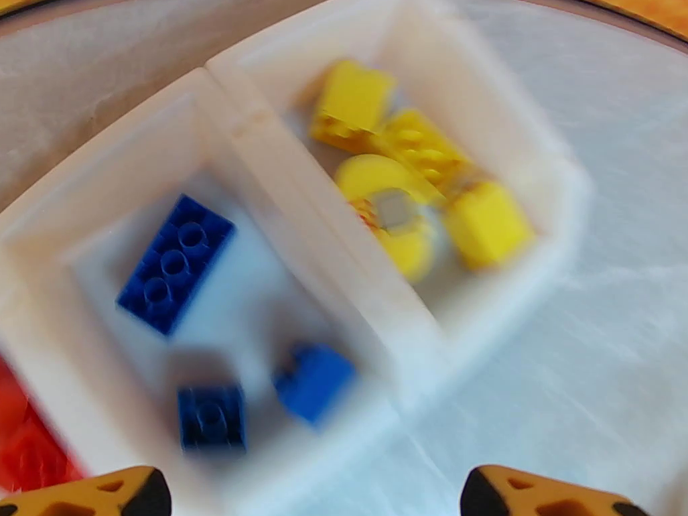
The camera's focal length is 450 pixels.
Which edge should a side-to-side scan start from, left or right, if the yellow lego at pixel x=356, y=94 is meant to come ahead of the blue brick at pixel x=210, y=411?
right

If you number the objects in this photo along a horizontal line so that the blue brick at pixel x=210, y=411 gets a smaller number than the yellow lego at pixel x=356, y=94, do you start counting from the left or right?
left

